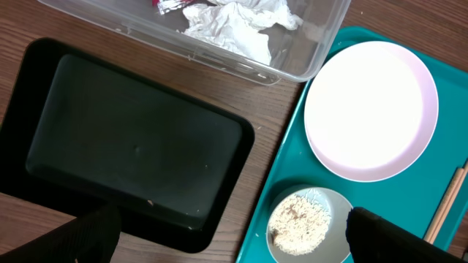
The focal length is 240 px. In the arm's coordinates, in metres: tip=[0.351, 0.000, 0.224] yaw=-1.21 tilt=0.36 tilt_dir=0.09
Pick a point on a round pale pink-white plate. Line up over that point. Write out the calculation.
Round pale pink-white plate: pixel (371, 112)
Where the gripper would land: (217, 138)
Gap right in the image ~ 0.213 m
Gap up in the image ~ 0.036 m
Image right, in the arm's axes = (cos(yaw), sin(yaw)) = (cos(-1.21), sin(-1.21)) = (0.353, -0.936)
Image up, in the arm's axes = (-sin(yaw), cos(yaw)) = (0.936, 0.353)
Move = gap right * image right + gap up * image up = 0.213 * (0.353, -0.936) + 0.036 * (0.936, 0.353) = (0.109, -0.187) m
Goal = tip + move = (0.351, 0.000) + (0.109, -0.187) = (0.460, -0.187) m
Distance to move = sqrt(0.109**2 + (-0.187)**2) = 0.216 m
Already lined up (within 0.02 m)? 0.216 >= 0.02, so no
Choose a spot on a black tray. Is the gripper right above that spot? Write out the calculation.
Black tray: pixel (112, 139)
Where the gripper would land: (217, 138)
Gap right in the image ~ -0.138 m
Gap up in the image ~ -0.003 m
Image right, in the arm's axes = (cos(yaw), sin(yaw)) = (cos(-1.21), sin(-1.21)) = (0.353, -0.936)
Image up, in the arm's axes = (-sin(yaw), cos(yaw)) = (0.936, 0.353)
Move = gap right * image right + gap up * image up = -0.138 * (0.353, -0.936) + (-0.003) * (0.936, 0.353) = (-0.052, 0.128) m
Goal = tip + move = (0.351, 0.000) + (-0.052, 0.128) = (0.299, 0.128) m
Distance to move = sqrt((-0.052)**2 + 0.128**2) = 0.138 m
Lined up (within 0.02 m)? 0.138 >= 0.02, so no
